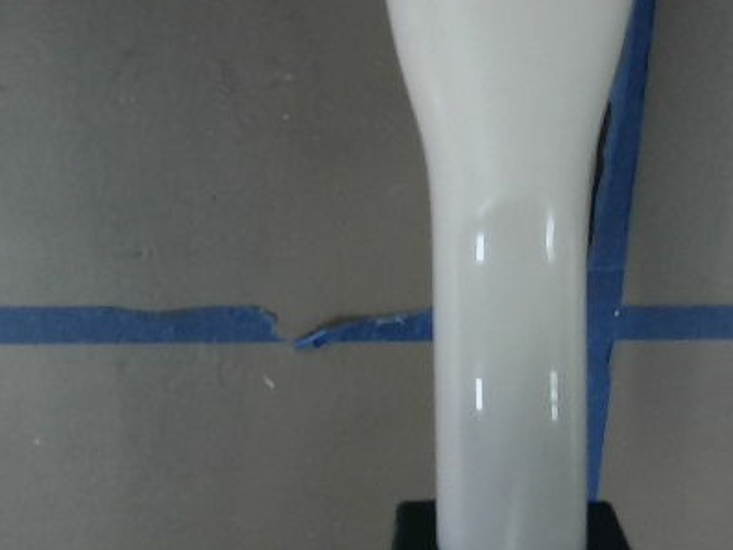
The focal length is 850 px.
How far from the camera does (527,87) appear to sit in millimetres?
115

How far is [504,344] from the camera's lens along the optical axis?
0.122 metres

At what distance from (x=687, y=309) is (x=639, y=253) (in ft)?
0.071

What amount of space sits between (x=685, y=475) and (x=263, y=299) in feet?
0.421

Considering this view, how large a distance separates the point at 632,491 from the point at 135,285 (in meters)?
0.146

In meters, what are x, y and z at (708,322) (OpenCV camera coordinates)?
(0.090, 0.013, 0.219)

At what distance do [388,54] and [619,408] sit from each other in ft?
0.373

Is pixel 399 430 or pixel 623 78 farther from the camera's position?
pixel 399 430

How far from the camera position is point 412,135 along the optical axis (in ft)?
0.658

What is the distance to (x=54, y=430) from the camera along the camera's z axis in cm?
23.0

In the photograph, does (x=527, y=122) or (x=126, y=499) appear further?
(x=126, y=499)

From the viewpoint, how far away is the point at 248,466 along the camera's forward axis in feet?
0.769

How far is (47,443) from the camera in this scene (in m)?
0.231

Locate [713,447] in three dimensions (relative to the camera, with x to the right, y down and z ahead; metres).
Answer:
(0.097, 0.049, 0.234)

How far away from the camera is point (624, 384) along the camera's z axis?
0.742ft

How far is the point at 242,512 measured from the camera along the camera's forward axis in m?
0.240

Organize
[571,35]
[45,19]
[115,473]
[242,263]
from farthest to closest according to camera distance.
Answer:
1. [115,473]
2. [242,263]
3. [45,19]
4. [571,35]

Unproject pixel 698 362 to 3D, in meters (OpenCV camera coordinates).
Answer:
(0.089, 0.024, 0.224)

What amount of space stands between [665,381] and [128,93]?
154mm

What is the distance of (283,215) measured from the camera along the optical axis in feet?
0.682

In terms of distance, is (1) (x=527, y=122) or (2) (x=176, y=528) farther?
(2) (x=176, y=528)

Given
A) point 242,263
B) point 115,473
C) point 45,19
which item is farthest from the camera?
point 115,473
